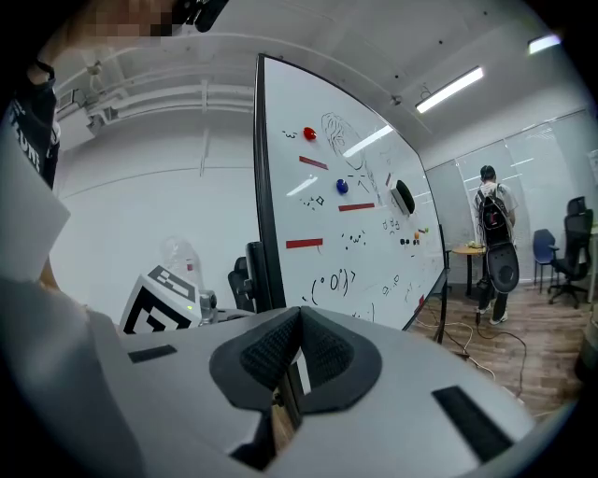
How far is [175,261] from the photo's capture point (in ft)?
3.27

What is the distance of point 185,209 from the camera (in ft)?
4.23

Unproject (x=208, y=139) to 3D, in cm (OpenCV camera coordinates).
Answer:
(-119.8, -128.8, 144.5)

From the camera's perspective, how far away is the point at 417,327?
54.73 inches

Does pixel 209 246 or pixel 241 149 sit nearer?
pixel 209 246

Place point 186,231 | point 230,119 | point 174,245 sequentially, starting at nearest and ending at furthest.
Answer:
point 174,245, point 186,231, point 230,119

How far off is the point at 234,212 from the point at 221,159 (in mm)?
728

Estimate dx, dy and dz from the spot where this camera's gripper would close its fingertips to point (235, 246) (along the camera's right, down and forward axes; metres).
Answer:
(-0.685, 0.041, 1.340)

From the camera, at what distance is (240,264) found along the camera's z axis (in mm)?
1287

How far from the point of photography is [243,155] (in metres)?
1.58

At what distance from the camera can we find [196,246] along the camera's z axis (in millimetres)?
1296

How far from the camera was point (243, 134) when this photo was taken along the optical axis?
5.286 feet

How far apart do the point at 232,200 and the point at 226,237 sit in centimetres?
43.1

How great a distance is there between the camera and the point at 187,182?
1.32 meters

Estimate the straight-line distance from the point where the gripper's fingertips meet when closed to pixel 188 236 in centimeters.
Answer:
166.2

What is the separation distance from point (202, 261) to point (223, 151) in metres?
1.36

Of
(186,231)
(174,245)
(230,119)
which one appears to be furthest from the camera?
(230,119)

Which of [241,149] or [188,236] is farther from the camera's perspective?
[241,149]

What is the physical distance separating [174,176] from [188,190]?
288mm

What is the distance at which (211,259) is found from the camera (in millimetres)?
1337

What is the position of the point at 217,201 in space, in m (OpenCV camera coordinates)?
(-0.927, -0.406, 1.426)

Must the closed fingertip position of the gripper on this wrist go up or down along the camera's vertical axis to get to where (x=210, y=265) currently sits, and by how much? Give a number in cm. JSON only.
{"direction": "down", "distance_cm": 24.5}

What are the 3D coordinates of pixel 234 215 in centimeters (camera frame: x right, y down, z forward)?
(-73.4, -24.7, 147.8)

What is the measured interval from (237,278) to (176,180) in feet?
4.46

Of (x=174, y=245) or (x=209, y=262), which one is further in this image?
(x=209, y=262)

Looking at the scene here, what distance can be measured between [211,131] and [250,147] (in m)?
0.64
